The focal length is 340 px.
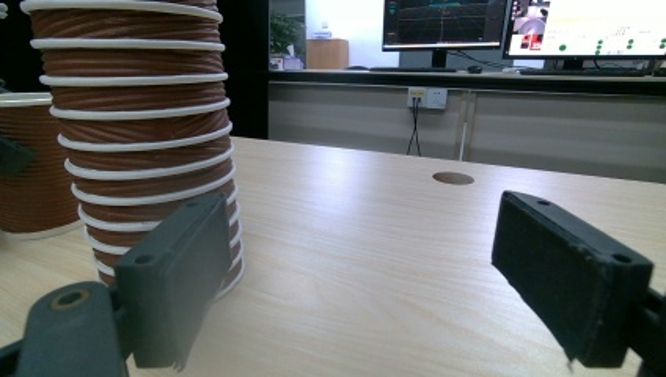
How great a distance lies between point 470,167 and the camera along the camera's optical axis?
470mm

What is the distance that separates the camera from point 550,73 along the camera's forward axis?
4.390ft

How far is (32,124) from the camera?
0.26 metres

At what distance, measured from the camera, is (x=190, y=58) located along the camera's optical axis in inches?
6.45

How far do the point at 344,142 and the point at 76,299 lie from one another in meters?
1.71

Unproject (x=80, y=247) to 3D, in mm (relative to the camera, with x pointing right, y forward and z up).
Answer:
(-196, 264, -46)

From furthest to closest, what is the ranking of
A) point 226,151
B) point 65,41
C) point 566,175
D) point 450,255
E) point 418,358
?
1. point 566,175
2. point 450,255
3. point 226,151
4. point 418,358
5. point 65,41

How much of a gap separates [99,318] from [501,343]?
0.18 m

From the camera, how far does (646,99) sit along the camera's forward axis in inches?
47.07

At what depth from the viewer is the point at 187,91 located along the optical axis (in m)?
0.17

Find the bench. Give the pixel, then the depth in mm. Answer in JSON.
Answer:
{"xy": [377, 259], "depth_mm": 249}

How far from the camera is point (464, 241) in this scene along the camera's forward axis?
0.28 metres

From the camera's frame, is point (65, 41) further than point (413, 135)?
No

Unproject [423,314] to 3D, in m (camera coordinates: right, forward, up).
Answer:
(0.052, 0.195, -0.073)

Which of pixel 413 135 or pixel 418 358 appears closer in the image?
pixel 418 358

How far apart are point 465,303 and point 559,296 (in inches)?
5.51

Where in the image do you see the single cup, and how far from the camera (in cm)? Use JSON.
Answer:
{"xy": [32, 165], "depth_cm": 26.2}

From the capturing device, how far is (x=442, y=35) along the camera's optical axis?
1.73 metres

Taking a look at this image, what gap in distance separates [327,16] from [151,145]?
15.816 ft
